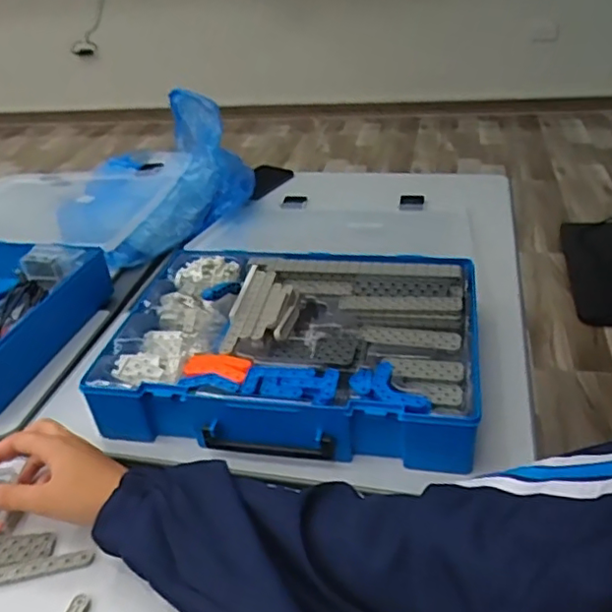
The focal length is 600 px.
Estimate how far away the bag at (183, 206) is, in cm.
95.7
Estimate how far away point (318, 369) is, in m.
0.599
